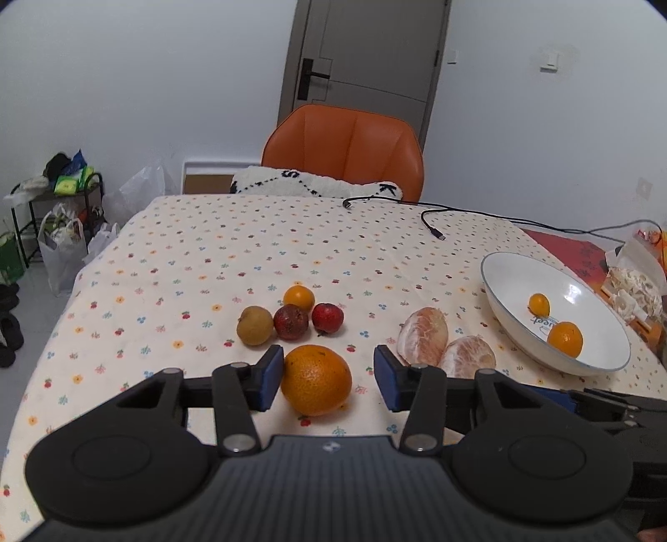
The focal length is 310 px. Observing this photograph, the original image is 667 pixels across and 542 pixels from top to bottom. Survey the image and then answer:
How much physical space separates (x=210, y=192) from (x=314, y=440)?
1.66 meters

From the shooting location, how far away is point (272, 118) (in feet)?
4.84

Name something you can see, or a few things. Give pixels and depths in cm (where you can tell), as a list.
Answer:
- table (208, 232): 35.0 cm
- big orange (316, 380): 15.7 cm
- white bowl (601, 367)

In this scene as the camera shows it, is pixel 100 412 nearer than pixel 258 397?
Yes

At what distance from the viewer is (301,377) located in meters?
0.16

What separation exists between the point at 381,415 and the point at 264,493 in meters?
0.15

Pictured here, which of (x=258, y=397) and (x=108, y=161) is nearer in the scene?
(x=258, y=397)

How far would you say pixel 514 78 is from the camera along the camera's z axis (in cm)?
97.9

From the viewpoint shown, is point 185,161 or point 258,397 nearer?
point 258,397

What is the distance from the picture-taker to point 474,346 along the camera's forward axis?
21.9cm

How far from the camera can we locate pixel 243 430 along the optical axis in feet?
0.21

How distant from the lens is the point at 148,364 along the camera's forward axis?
0.18m

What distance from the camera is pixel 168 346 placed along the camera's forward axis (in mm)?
195

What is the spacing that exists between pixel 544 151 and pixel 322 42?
1.21m

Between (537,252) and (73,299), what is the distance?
27.12 inches

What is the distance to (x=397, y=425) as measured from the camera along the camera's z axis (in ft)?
0.57

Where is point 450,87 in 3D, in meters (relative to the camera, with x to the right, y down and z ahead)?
(0.674, -1.082, 1.420)

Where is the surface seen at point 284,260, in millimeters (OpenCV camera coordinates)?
(-49, -19, 322)
